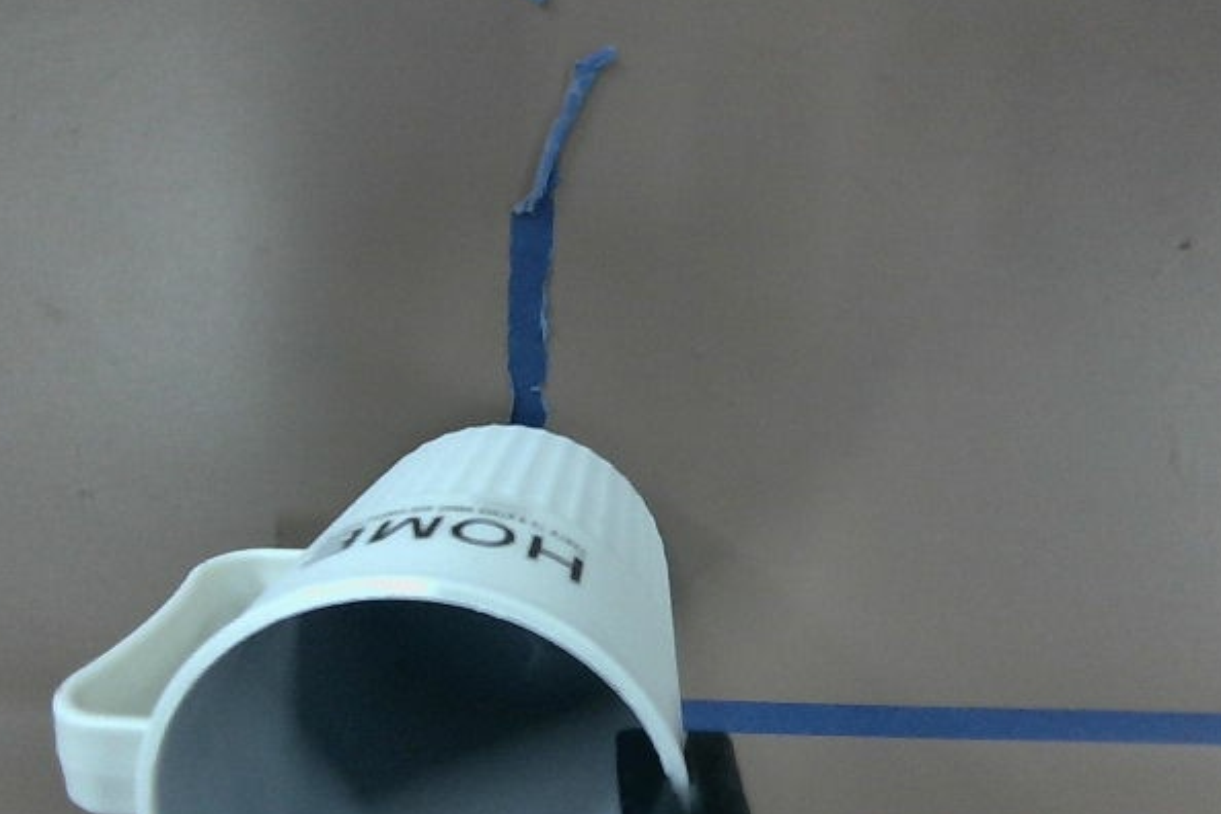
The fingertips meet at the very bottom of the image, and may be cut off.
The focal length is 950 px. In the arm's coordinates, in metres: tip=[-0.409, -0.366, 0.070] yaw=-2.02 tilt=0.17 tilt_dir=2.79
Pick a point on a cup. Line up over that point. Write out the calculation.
Cup: at (371, 710)
Where the gripper would land: (643, 595)
Error right in the image ≈ -0.064 m
Error up in the image ≈ -0.017 m
Image right, in the arm's axes = (cos(yaw), sin(yaw)) = (cos(-2.02), sin(-2.02)) = (-0.434, -0.901)
Image up, in the arm's axes = (-sin(yaw), cos(yaw)) = (0.901, -0.434)
Move = error right × image right + error up × image up = -0.064 × (-0.434, -0.901) + (-0.017) × (0.901, -0.434) = (0.012, 0.065) m
New position = tip + move = (-0.409, -0.366) + (0.012, 0.065) = (-0.397, -0.301) m
Distance to move = √(0.012² + 0.065²) = 0.066 m
Lined up before the move (within 0.02 m)? 0.066 ≥ 0.02, so no
